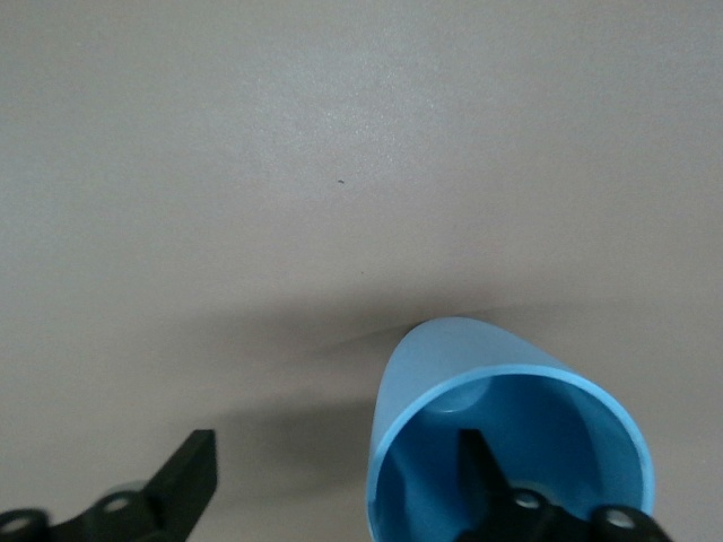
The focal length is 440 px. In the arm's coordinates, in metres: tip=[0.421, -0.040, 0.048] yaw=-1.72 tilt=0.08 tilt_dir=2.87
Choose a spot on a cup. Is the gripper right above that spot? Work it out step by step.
Cup: pixel (508, 442)
Where the gripper would land: (345, 383)
Gap right in the image ≈ 0.069 m
Gap up in the image ≈ -0.011 m
Image right, in the arm's axes = (cos(yaw), sin(yaw)) = (cos(-1.72), sin(-1.72)) = (-0.149, -0.989)
Image up, in the arm's axes = (-sin(yaw), cos(yaw)) = (0.989, -0.149)
Move = gap right × image right + gap up × image up = 0.069 × (-0.149, -0.989) + (-0.011) × (0.989, -0.149) = (-0.021, -0.067) m
Goal = tip + move = (0.421, -0.040) + (-0.021, -0.067) = (0.400, -0.107) m
Length of the move = √((-0.021)² + (-0.067)²) = 0.070 m
Lined up (within 0.02 m)? 0.070 ≥ 0.02, so no
